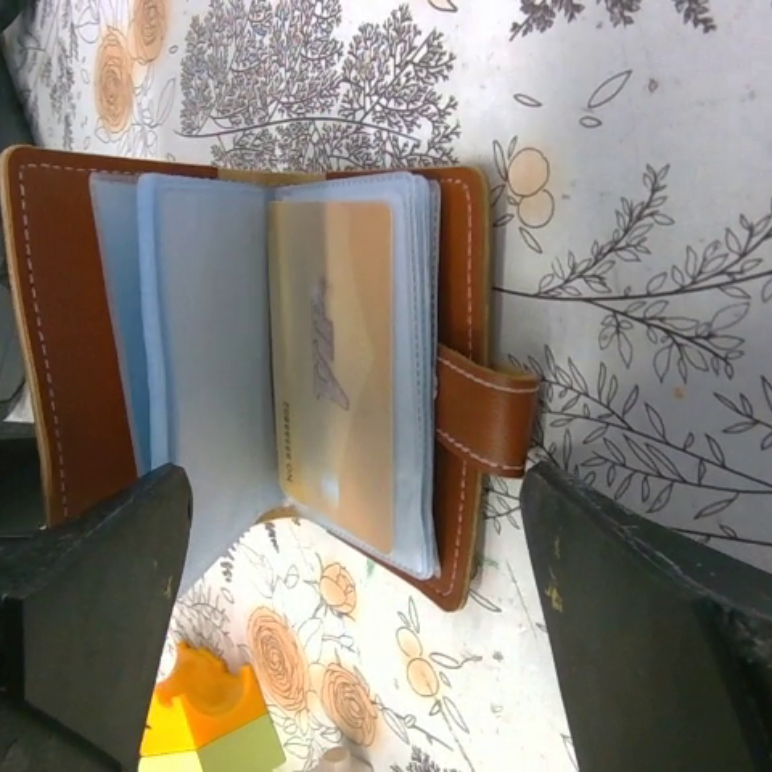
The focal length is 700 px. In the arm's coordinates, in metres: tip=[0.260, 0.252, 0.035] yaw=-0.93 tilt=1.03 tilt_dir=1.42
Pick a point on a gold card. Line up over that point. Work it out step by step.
Gold card: at (332, 306)
Where the gripper would land: (402, 466)
Offset right in the picture ≈ -0.021 m
Offset up in the picture ≈ 0.036 m
Picture right, in the arm's axes = (cos(yaw), sin(yaw)) = (cos(-0.93), sin(-0.93)) = (0.598, -0.802)
Picture up, in the arm's axes = (-sin(yaw), cos(yaw)) = (0.802, 0.598)
Move = offset right * picture right + offset up * picture up = -0.021 * (0.598, -0.802) + 0.036 * (0.802, 0.598) = (0.016, 0.038) m
Target = tip + move = (0.260, 0.252) + (0.016, 0.038) = (0.276, 0.290) m
Distance to move = sqrt(0.016^2 + 0.038^2) = 0.041 m
Lined up before moving (within 0.02 m)? 0.041 >= 0.02, so no
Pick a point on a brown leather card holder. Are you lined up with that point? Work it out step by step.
Brown leather card holder: at (483, 398)
Where the gripper would land: (402, 466)
Offset right in the picture ≈ 0.019 m
Offset up in the picture ≈ 0.019 m
Picture right, in the arm's axes = (cos(yaw), sin(yaw)) = (cos(-0.93), sin(-0.93)) = (0.598, -0.802)
Picture up, in the arm's axes = (-sin(yaw), cos(yaw)) = (0.802, 0.598)
Move = offset right * picture right + offset up * picture up = 0.019 * (0.598, -0.802) + 0.019 * (0.802, 0.598) = (0.027, -0.004) m
Target = tip + move = (0.260, 0.252) + (0.027, -0.004) = (0.287, 0.248) m
Distance to move = sqrt(0.027^2 + (-0.004)^2) = 0.027 m
Lined up (within 0.02 m)? 0.027 >= 0.02, so no
